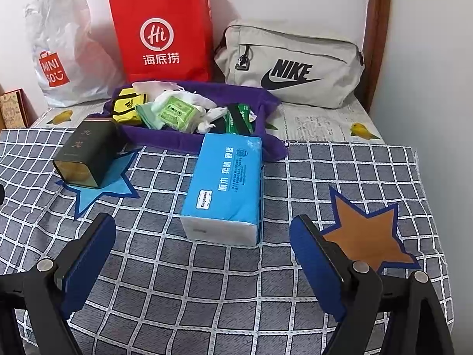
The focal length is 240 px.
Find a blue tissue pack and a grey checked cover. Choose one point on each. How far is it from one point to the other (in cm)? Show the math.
Blue tissue pack: pixel (220, 210), depth ≈ 26.2 cm
Grey checked cover: pixel (216, 317), depth ≈ 20.7 cm
Offset in the image plane ≈ 10.8 cm
Depth offset = 26.2 − 20.7 = 5.5 cm
Total distance = √(offset in the image plane² + depth offset²) = √(10.8² + 5.5²) = 12.1 cm
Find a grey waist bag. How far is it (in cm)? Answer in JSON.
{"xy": [302, 67], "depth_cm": 48.4}
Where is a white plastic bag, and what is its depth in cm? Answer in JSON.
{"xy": [76, 71], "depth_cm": 51.4}
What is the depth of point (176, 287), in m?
0.247
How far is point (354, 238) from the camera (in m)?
0.264
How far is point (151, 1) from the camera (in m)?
0.465
